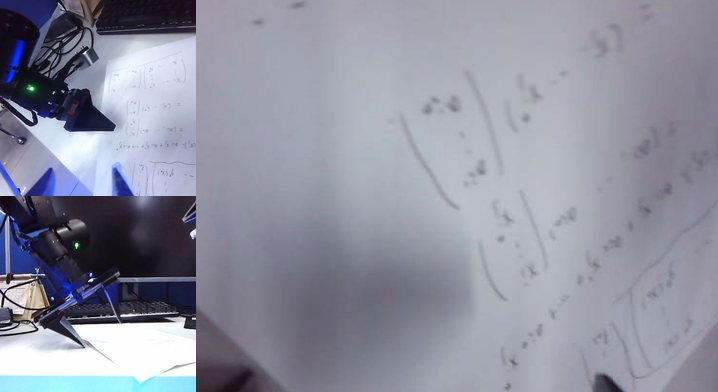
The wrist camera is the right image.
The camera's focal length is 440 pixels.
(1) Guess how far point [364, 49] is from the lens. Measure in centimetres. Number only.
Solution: 9.5
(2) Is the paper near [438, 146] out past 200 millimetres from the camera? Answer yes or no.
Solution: No.
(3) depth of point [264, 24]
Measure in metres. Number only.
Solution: 0.085
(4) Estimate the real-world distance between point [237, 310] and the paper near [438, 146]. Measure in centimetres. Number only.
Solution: 5.8
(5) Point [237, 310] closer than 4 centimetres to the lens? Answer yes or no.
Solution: No.
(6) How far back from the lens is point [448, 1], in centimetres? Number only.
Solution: 10.2
